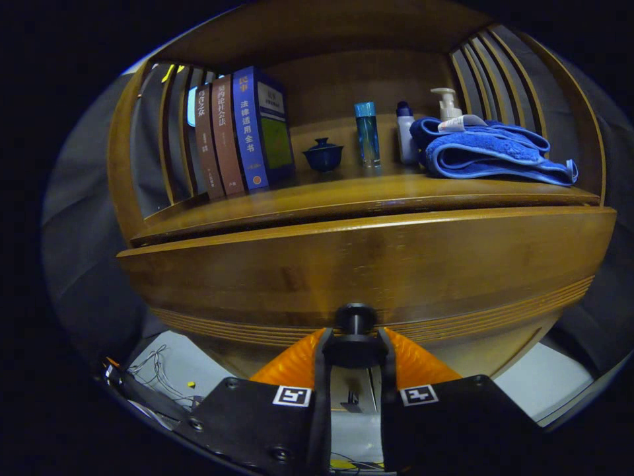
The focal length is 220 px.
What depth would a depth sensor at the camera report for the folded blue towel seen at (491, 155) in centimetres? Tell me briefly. Maybe 14.2 centimetres.
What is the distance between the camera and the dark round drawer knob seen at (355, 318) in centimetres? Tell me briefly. Depth: 12.0 centimetres.
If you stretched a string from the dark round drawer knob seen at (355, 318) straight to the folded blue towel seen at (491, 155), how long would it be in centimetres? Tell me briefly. Just about 20.5 centimetres.
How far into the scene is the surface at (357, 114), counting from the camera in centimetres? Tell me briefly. Depth: 31.4 centimetres.
